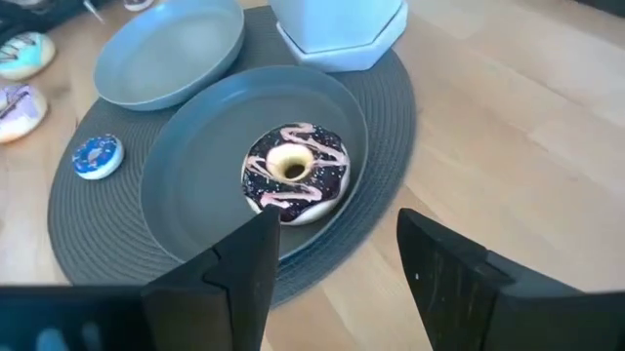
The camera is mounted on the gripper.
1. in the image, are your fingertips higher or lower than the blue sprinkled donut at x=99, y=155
lower
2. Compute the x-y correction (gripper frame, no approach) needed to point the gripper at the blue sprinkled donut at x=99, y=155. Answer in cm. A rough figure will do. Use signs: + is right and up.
(-22, -3)
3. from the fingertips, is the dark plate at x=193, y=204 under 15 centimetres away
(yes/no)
no
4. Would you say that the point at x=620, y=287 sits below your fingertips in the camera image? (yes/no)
yes
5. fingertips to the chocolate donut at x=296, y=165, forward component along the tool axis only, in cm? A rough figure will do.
14
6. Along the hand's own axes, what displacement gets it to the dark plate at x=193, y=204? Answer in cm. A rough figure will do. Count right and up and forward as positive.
(-11, -6, 15)
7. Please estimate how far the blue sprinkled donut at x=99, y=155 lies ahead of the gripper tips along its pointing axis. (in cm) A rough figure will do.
20
